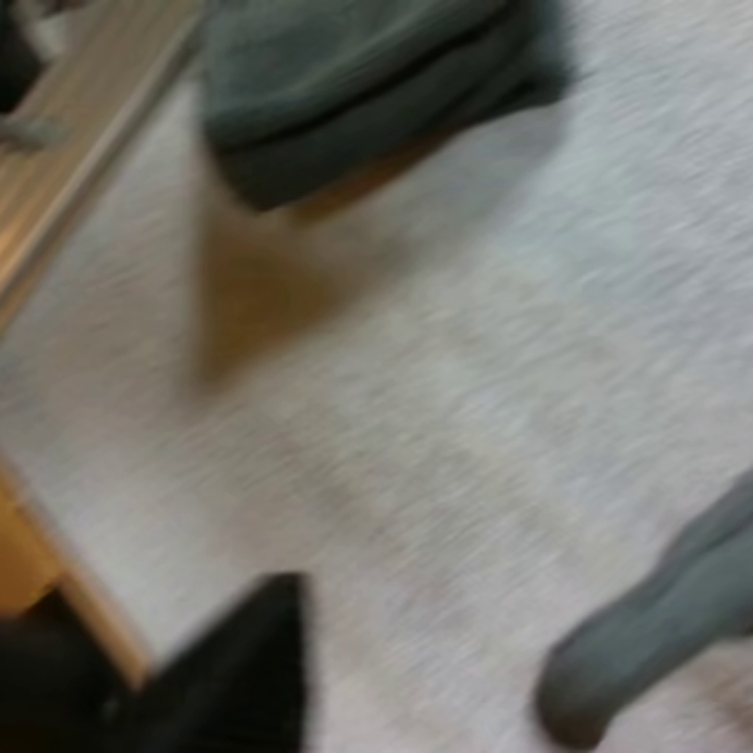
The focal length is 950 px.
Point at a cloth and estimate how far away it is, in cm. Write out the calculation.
Location: (319, 87)
Edges: (204, 104), (538, 104)
Apparent size = 538 - 204 = 334 px
True size ≈ 13.2 cm
Depth = focal length * true size / apparent size = 950 * 13.2 / 334 = 37.5 cm
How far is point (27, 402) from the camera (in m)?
0.486
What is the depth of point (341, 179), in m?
0.423
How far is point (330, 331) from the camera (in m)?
0.406
